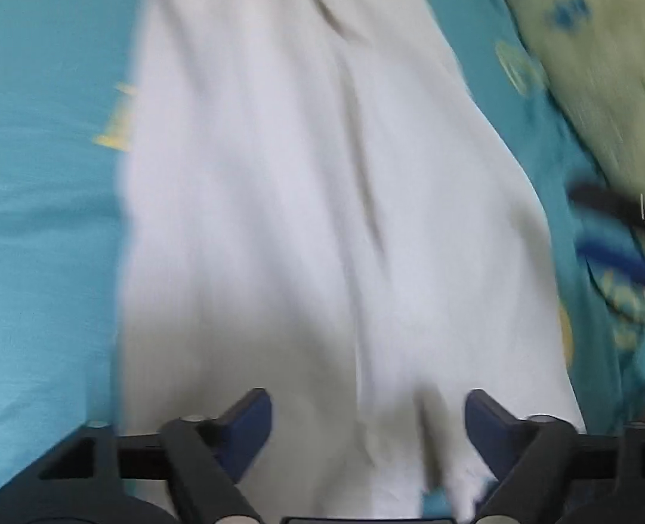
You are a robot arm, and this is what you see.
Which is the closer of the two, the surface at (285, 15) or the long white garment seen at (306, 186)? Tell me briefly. The long white garment seen at (306, 186), it seems.
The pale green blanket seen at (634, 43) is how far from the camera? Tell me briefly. About 34.6 centimetres from the camera.
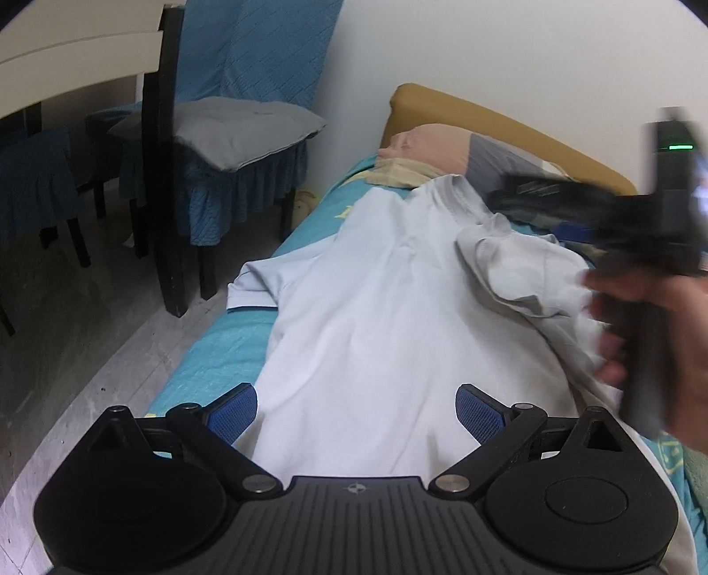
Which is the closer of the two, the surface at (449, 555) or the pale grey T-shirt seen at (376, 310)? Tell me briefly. The surface at (449, 555), it seems.
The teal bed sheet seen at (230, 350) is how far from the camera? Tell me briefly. About 24.0 centimetres from the camera.
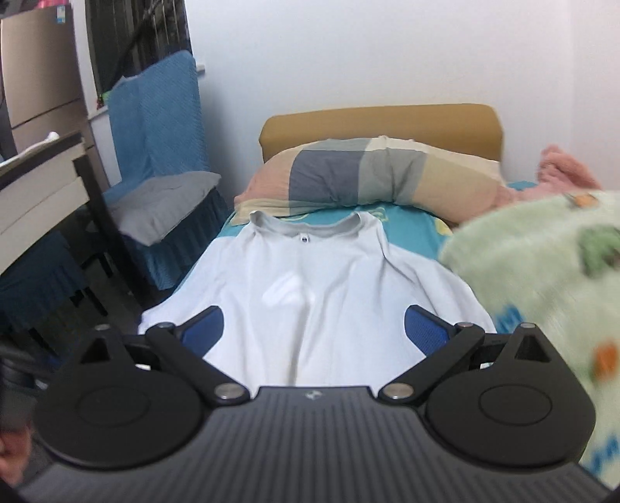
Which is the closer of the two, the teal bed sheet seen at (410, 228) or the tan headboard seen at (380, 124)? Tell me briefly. The teal bed sheet, it seems.
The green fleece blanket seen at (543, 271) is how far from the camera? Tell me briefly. About 25.4 centimetres from the camera.
